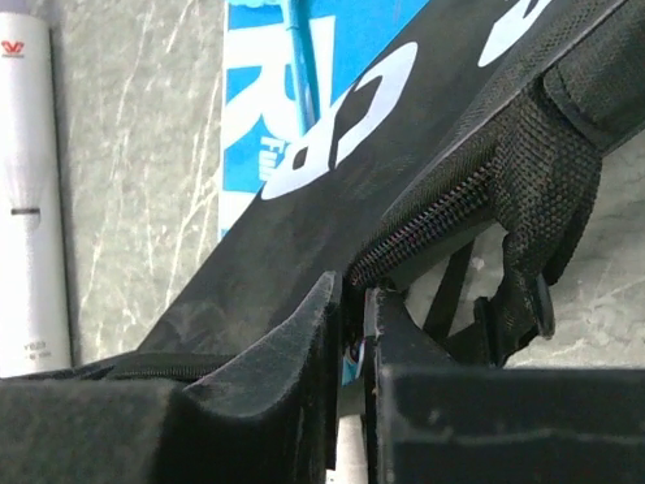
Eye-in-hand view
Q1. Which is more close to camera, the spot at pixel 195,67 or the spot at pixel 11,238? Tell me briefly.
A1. The spot at pixel 195,67.

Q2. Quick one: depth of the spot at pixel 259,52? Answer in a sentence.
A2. The spot at pixel 259,52 sits about 38.8 cm away.

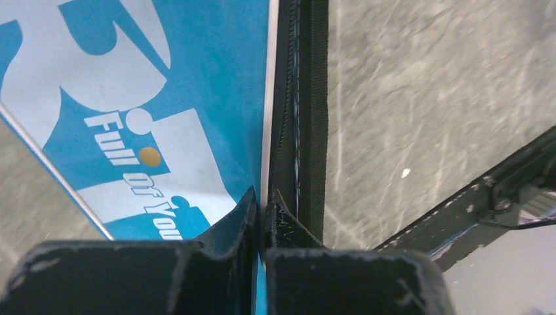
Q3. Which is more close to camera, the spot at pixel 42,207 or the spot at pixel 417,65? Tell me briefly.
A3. The spot at pixel 42,207.

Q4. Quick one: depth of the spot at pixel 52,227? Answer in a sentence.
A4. The spot at pixel 52,227 sits about 19.8 cm away.

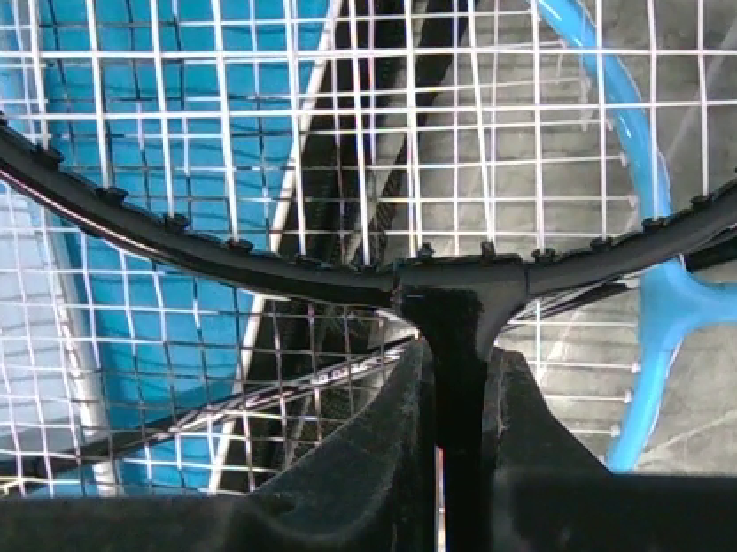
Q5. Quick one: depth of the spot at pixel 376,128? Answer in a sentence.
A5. The spot at pixel 376,128 sits about 19.8 cm away.

